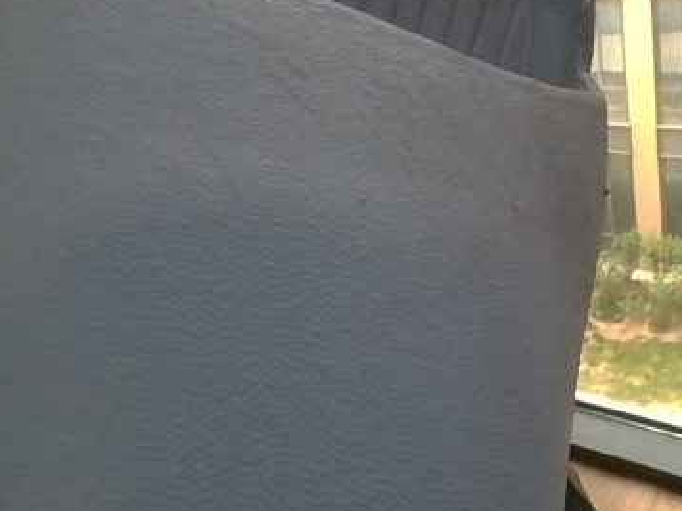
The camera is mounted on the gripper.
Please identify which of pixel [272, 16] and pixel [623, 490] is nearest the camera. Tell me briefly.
Pixel [272, 16].
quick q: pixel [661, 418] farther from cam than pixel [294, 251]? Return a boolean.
true
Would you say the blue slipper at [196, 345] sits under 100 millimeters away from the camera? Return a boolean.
true
